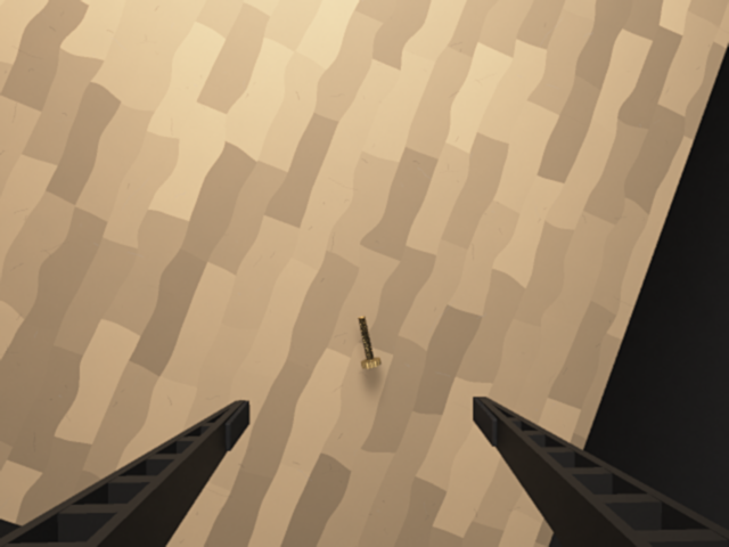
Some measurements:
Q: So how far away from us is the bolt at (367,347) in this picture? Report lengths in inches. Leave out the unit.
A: 9.9
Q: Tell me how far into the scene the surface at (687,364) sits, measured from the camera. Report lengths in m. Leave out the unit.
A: 0.547
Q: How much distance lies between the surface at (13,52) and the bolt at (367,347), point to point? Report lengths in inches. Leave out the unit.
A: 12.7
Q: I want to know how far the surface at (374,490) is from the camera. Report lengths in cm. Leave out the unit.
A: 26.0
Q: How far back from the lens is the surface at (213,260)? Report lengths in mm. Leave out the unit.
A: 255
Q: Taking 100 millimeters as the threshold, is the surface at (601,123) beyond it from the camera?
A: Yes
